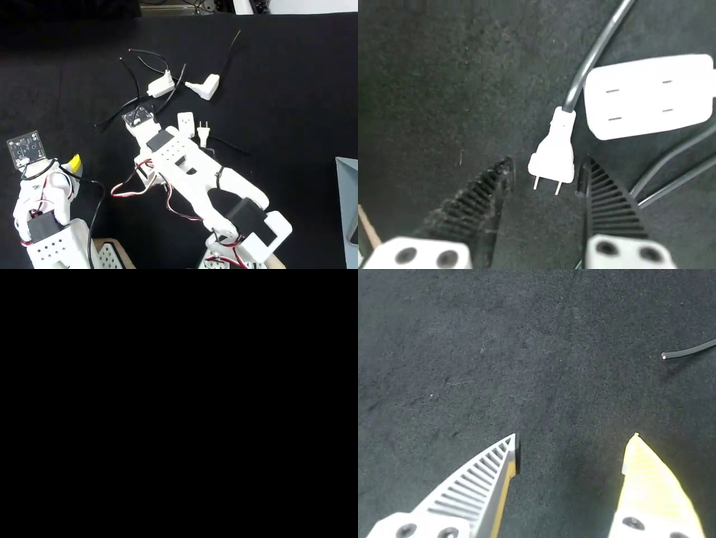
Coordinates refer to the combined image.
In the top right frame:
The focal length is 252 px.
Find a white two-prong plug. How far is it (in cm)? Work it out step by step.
Location: (553, 154)
Edge pixels: (548, 179), (564, 111)
Size in the image = sqrt((564 - 548)^2 + (179 - 111)^2) = 70 px
Real size ≈ 3.5 cm
Depth = focal length * real size / size in the image = 252 * 3.5 / 70 = 12.6 cm
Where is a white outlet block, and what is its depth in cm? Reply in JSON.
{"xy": [648, 95], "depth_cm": 10.0}
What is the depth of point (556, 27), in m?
0.106
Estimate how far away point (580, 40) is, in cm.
10.8
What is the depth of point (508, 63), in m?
0.113
